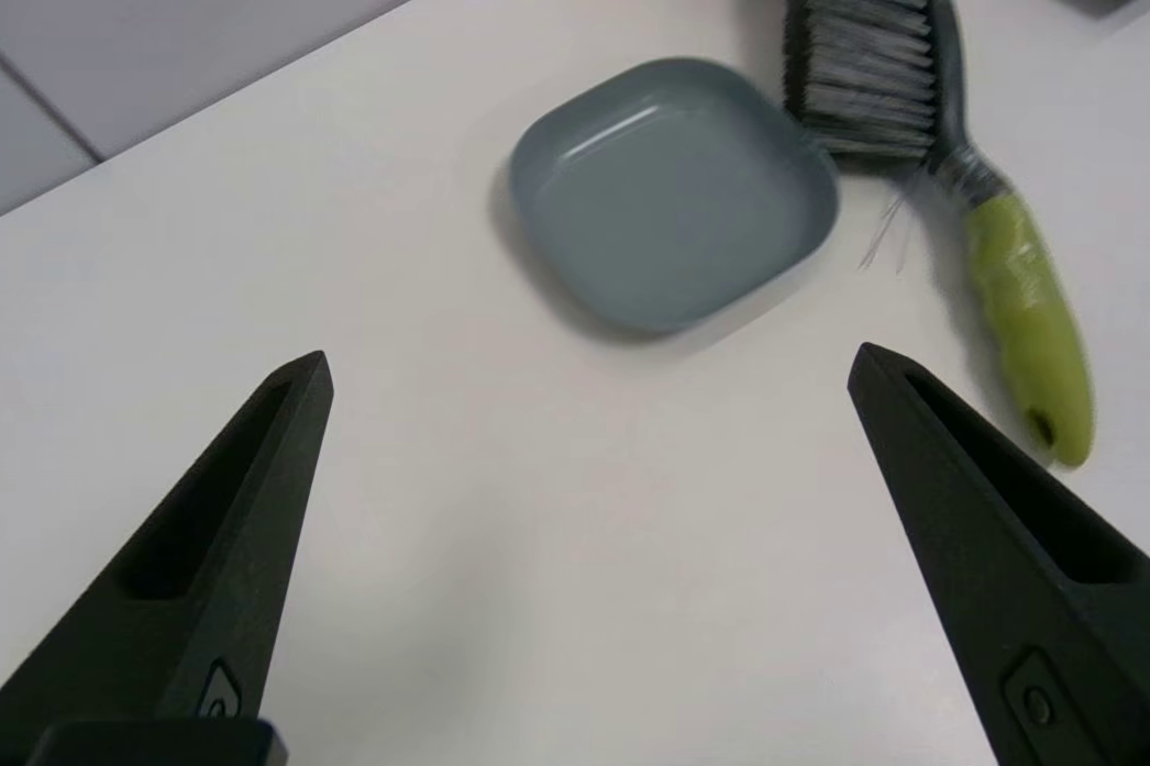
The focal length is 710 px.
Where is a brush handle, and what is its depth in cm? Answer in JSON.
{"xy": [1012, 267], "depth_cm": 29.3}
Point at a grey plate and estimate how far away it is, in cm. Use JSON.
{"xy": [674, 185], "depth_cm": 35.0}
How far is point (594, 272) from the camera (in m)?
0.338
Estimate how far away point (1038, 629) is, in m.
0.076
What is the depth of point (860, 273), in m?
0.327
